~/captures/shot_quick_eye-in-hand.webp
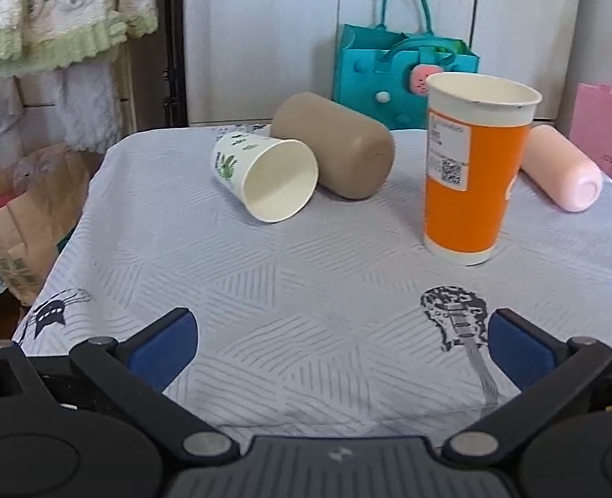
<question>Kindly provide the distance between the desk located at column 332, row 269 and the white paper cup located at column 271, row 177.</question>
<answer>Close to 3.7 inches.</answer>
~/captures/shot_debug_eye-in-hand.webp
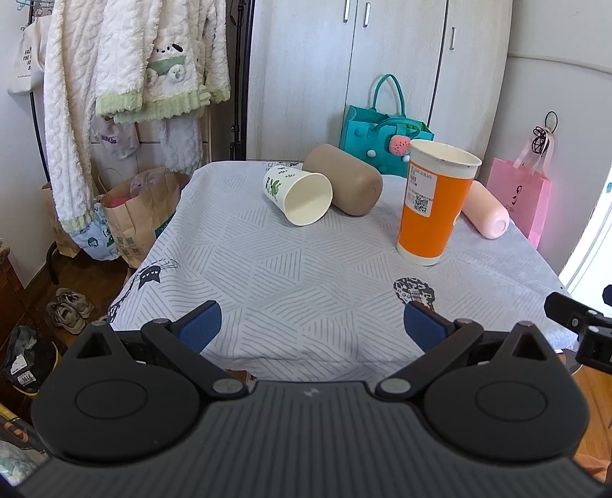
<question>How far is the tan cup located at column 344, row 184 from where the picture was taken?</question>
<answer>About 14.1 inches.</answer>
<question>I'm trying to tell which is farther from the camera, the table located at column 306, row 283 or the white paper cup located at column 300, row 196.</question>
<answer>The farther one is the white paper cup.</answer>
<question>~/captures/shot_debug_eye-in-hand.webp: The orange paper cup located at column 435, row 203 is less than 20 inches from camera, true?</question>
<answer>Yes</answer>
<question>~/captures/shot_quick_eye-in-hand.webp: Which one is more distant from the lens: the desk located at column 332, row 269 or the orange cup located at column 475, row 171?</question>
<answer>The desk is the more distant one.</answer>
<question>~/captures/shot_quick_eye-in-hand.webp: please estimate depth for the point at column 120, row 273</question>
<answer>That's 12.0 inches.</answer>
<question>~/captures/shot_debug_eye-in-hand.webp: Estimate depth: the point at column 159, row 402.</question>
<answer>1.9 inches.</answer>
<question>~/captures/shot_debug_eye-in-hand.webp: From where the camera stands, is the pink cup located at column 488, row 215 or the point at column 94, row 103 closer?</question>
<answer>the pink cup located at column 488, row 215</answer>
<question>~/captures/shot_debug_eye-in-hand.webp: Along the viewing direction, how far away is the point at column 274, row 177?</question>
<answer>Approximately 14.1 inches.</answer>
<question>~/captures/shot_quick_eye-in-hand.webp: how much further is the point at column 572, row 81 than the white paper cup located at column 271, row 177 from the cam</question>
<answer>Depth difference is 27.4 inches.</answer>
